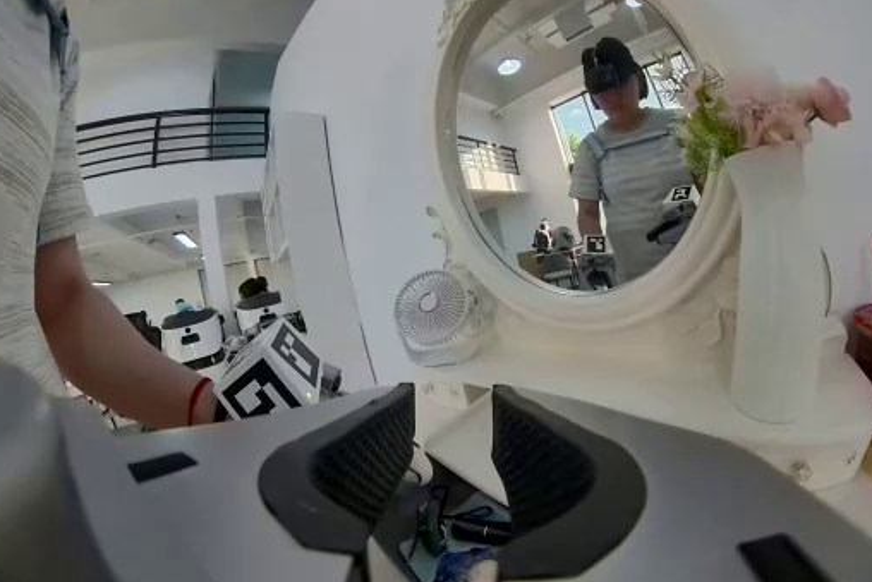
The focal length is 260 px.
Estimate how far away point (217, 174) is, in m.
2.505
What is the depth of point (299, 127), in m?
1.088
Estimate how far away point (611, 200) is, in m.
0.351
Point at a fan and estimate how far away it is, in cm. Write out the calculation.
Position in the image: (436, 313)
Opposite edges: (399, 331), (477, 304)
Span in pixels = √((477 − 399)² + (331 − 304)²) = 83 px
True span ≈ 16.2 cm
Depth = focal length × true span ÷ span in pixels = 260 × 16.2 ÷ 83 = 50.7 cm
